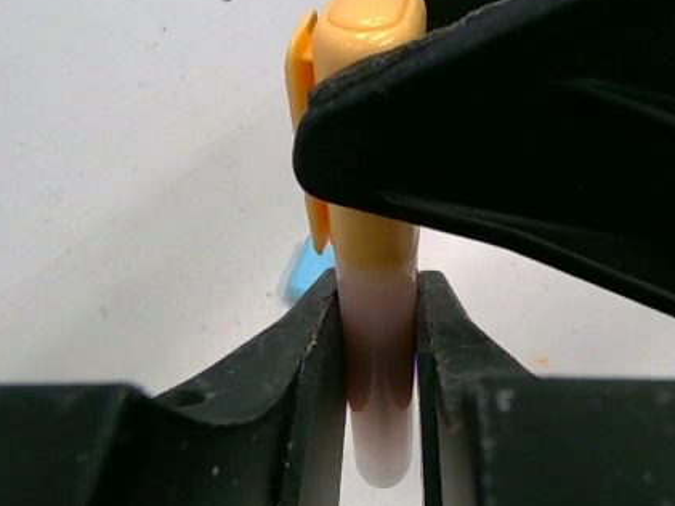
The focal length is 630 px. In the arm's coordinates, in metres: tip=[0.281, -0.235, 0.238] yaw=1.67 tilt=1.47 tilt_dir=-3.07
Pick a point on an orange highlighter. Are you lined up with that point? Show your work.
Orange highlighter: at (379, 13)
Where the gripper would land if it went straight down: (292, 469)
Error right in the image ≈ -0.018 m, after correcting for the viewing angle (in raw pixels, the point is right of the landing spot)
Error up in the image ≈ 0.001 m
Image right, in the arm's axes = (cos(yaw), sin(yaw)) = (cos(1.67), sin(1.67)) = (-0.099, 0.995)
Image up, in the arm's axes = (-sin(yaw), cos(yaw)) = (-0.995, -0.099)
Move = error right · image right + error up · image up = -0.018 · (-0.099, 0.995) + 0.001 · (-0.995, -0.099) = (0.001, -0.018) m
New position = tip + move = (0.281, -0.235) + (0.001, -0.018) = (0.282, -0.253) m
Length of the move = √(0.001² + (-0.018)²) = 0.018 m
Lined up (within 0.02 m)? 0.018 < 0.02, so yes
